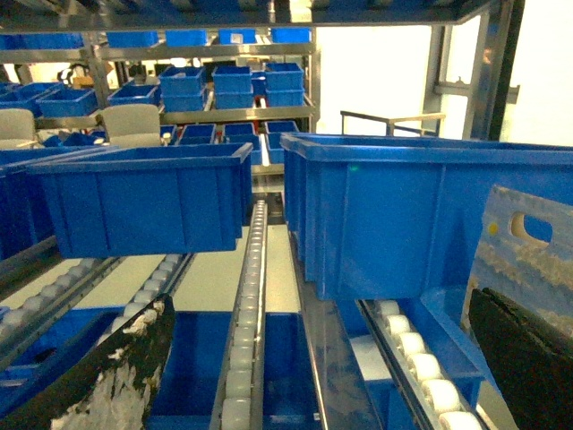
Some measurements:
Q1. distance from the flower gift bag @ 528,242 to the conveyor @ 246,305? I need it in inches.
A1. Roughly 12.5 in in a straight line.

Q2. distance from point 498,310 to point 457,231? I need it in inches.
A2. Roughly 12.9 in in a straight line.

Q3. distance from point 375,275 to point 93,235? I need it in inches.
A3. Roughly 19.2 in in a straight line.

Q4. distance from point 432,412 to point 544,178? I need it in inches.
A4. Roughly 10.7 in in a straight line.

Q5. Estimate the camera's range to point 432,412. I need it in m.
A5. 0.285 m, roughly.

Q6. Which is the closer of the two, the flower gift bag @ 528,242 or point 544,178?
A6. The flower gift bag @ 528,242 sits closer.

